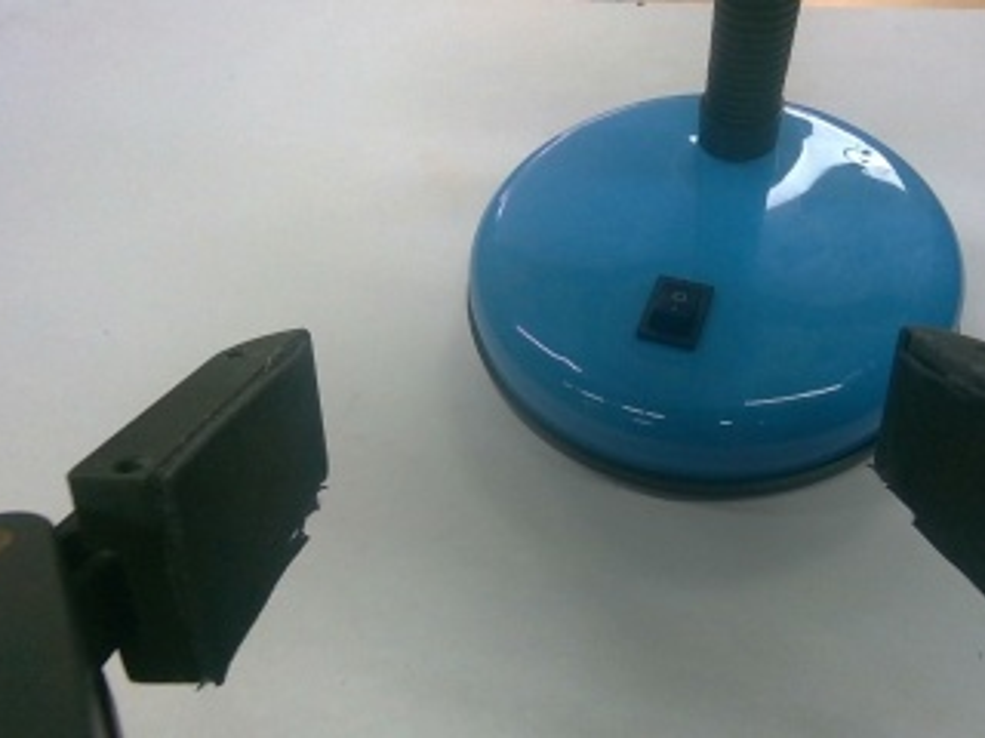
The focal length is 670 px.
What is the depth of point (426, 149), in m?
0.265
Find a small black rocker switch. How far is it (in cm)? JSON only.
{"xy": [675, 312], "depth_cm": 17.1}
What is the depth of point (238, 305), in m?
0.224
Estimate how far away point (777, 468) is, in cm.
16.2
